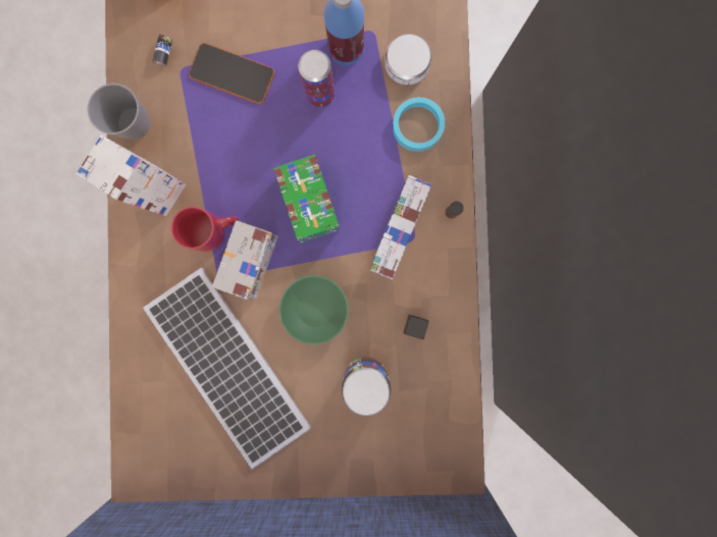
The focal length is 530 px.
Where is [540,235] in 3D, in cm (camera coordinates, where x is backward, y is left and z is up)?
(-125.1, -42.9, 7.7)

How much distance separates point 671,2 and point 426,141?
1.389ft

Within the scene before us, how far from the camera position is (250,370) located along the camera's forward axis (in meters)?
0.965

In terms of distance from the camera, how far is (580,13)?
98.7cm

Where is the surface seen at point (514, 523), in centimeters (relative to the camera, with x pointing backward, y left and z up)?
(-174.3, -51.2, -83.7)

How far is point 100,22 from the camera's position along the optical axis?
5.906ft

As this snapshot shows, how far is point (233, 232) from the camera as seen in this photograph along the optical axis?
0.915m

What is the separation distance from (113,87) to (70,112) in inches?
41.54

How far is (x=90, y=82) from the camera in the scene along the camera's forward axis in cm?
179.5

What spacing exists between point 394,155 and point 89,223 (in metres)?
1.259

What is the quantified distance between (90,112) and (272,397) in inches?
23.48

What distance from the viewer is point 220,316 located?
0.968 meters

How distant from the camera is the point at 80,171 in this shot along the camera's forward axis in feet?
2.583

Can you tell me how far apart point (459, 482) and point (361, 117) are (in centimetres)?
70.1

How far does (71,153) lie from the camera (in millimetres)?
1789

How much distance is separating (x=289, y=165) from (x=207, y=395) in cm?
44.3

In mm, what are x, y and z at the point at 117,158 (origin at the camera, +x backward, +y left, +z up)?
(-787, 360, 165)

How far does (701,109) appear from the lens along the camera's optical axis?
65.0 cm
